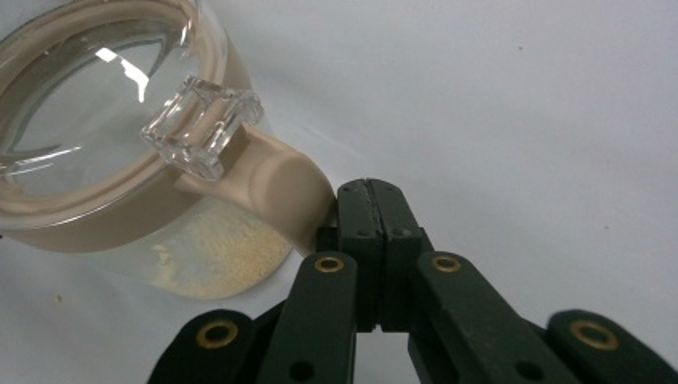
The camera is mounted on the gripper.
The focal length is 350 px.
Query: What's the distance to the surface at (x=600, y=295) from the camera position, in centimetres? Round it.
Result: I'd estimate 13 cm.
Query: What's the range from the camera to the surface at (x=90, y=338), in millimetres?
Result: It's 155 mm away.
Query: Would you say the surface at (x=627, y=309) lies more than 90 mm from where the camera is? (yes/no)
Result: yes
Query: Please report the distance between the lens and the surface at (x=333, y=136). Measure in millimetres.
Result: Close to 184 mm.
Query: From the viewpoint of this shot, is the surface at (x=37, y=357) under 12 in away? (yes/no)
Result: yes
